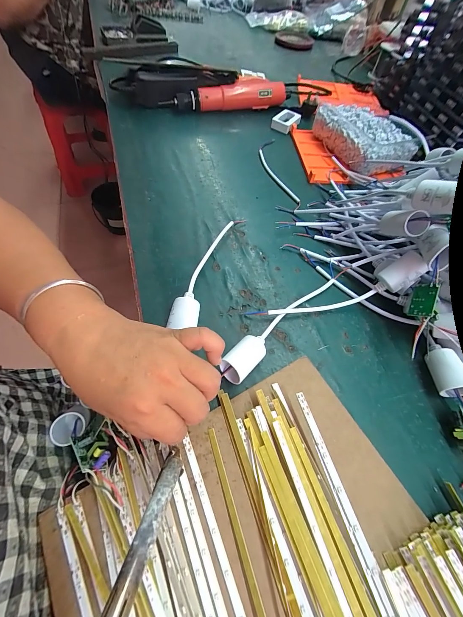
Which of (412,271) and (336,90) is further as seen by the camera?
(336,90)

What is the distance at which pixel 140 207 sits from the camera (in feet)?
1.218

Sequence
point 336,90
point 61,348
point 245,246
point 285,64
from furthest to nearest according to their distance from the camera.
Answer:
point 285,64 > point 336,90 > point 245,246 > point 61,348

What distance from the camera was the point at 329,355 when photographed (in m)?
0.283

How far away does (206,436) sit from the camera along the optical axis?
0.231 meters

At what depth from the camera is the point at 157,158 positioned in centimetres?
43.9

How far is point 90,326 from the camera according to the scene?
0.191 m

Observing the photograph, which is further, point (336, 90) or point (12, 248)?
point (336, 90)

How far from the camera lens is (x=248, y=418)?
23.4 cm

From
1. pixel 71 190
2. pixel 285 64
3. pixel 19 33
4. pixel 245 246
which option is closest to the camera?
pixel 245 246

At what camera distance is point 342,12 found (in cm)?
79.7

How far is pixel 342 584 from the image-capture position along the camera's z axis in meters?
0.182

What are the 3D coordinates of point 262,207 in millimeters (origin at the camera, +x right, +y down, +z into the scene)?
(48, -155, 394)

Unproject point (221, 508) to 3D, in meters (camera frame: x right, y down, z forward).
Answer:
(-0.007, 0.158, 0.206)

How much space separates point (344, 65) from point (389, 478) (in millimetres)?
1038

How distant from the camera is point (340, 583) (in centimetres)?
18.2

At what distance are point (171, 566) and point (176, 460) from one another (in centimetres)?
6.6

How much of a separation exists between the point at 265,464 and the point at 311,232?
0.306m

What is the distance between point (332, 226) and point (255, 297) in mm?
168

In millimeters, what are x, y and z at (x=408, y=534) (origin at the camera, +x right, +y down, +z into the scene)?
(140, 180, 207)

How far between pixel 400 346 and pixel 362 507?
16.9cm

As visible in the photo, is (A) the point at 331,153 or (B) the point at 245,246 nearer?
(B) the point at 245,246

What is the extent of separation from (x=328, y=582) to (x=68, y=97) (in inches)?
62.97
